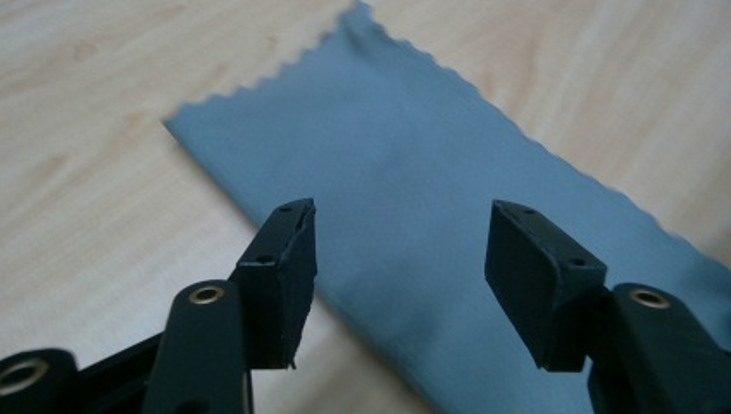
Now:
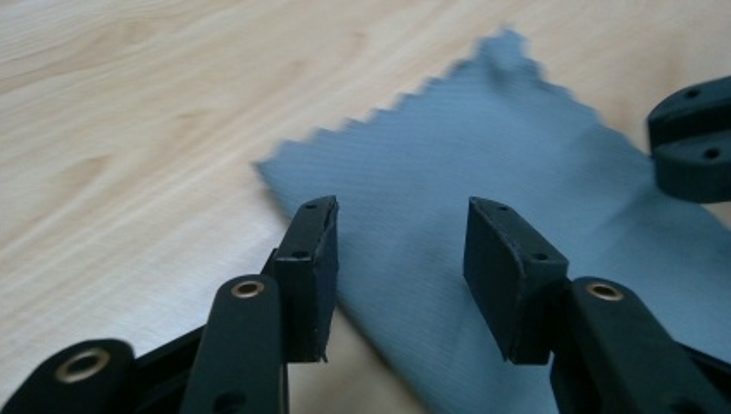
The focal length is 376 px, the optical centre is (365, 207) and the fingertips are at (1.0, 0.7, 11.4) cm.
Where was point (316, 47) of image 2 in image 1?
[235, 53]
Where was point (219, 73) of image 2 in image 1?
[155, 81]
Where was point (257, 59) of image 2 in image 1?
[186, 67]
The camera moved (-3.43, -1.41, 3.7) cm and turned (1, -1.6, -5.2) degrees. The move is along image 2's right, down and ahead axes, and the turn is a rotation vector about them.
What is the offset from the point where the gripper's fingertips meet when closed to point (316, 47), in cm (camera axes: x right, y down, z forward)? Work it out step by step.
In image 1: (235, 53)
Lens distortion: small
Corrected for the turn = (235, 53) rotated by (-1, 1.6, 5.2) degrees = (261, 51)
Shift in x = 261 - 316 = -55 px
Pixels from centre = 261 - 365 = -104 px
Depth = (focal length × move right - pixels from centre × move ahead) / shift = (376 × (-3.43) - (-104) × 3.7) / (-55) = (-1289.68 - (-384.8)) / (-55) = -904.88 / (-55) = 16.5 cm
Right of the camera = (x - centre x) × depth / focal length = (316 - 365) × 16.5 / 376 = -2.2 cm
Down from the camera = (y - centre y) × depth / focal length = (47 - 207) × 16.5 / 376 = -7.0 cm
From the fingertips = (right, down, depth) - fingertips = (-2.2, -7.0, 16.5) - (1.0, 0.7, 11.4) = (-3.2, -7.7, 5.1) cm
Between the fingers? no
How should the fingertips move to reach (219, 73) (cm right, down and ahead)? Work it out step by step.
In image 1: (155, 81)
Lens distortion: small
Corrected for the turn = (155, 81) rotated by (-1, 1.6, 5.2) degrees = (181, 72)
Shift in x = 181 - 219 = -38 px
Pixels from centre = 181 - 365 = -184 px
Depth = (focal length × move right - pixels from centre × move ahead) / shift = (376 × (-3.43) - (-184) × 3.7) / (-38) = (-1289.68 - (-680.8)) / (-38) = -608.88 / (-38) = 16.0 cm
Right of the camera = (x - centre x) × depth / focal length = (219 - 365) × 16.0 / 376 = -6.2 cm
Down from the camera = (y - centre y) × depth / focal length = (73 - 207) × 16.0 / 376 = -5.7 cm
From the fingertips = (right, down, depth) - fingertips = (-6.2, -5.7, 16.0) - (1.0, 0.7, 11.4) = (-7.2, -6.4, 4.6) cm
Between the fingers? no
